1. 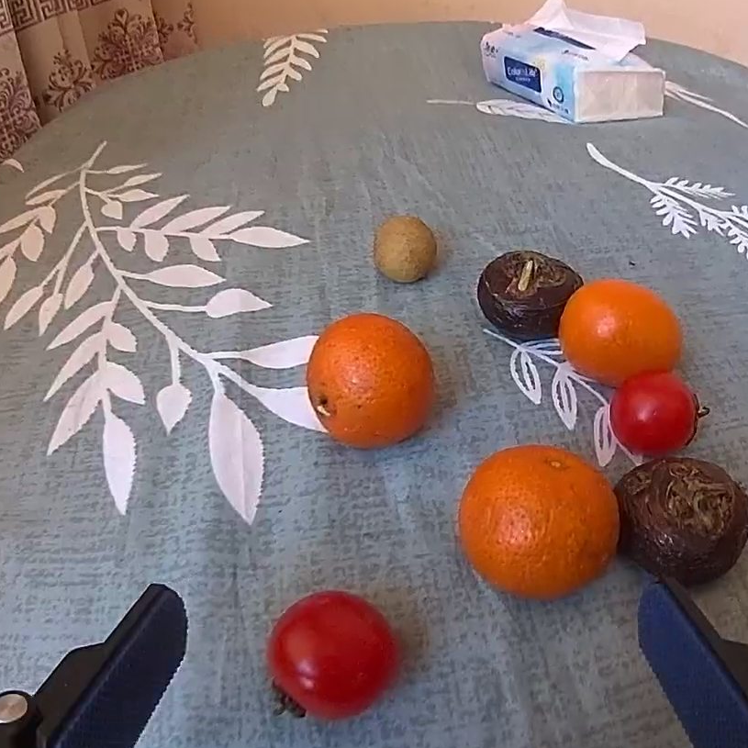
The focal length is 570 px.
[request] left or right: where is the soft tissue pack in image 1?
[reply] Right.
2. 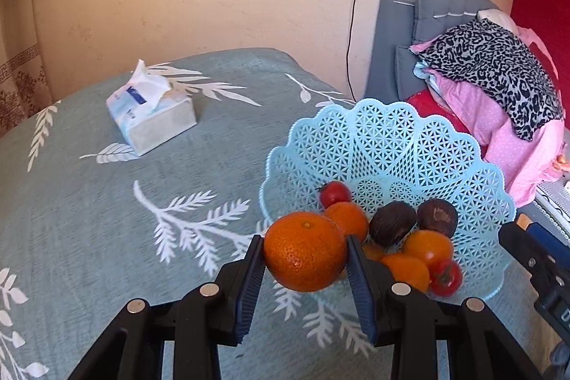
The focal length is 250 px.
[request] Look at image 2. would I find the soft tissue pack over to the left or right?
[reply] Left.
